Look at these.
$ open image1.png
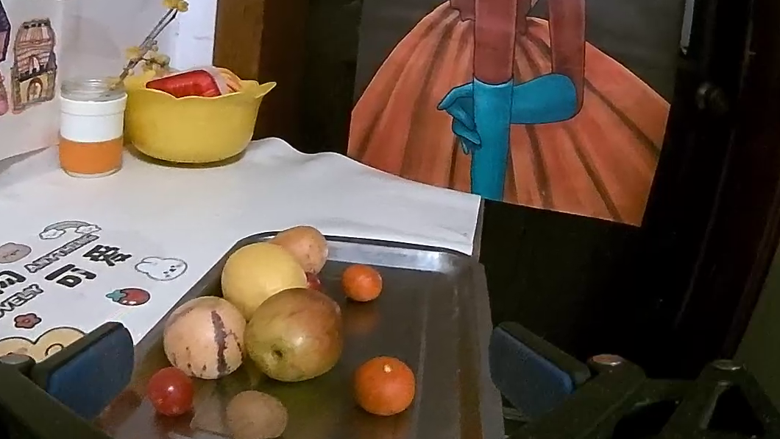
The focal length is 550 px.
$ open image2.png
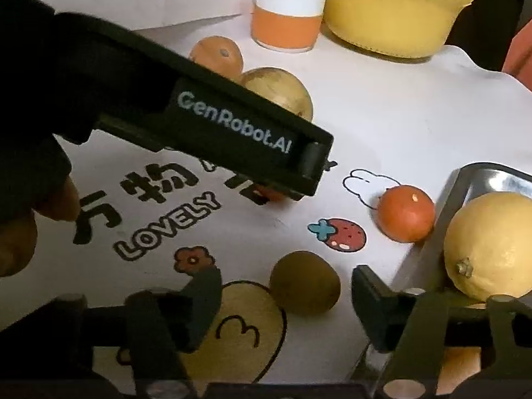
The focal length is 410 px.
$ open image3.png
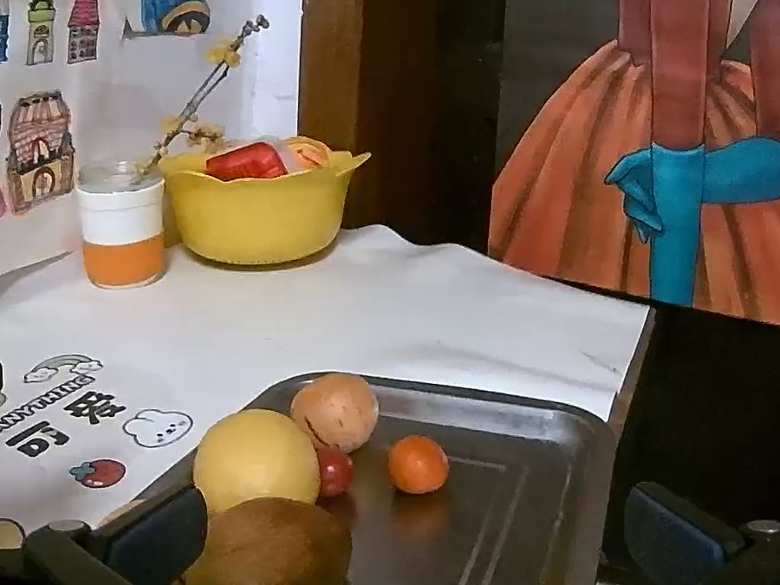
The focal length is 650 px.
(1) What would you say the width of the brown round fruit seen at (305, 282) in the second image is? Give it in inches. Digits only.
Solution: 1.2
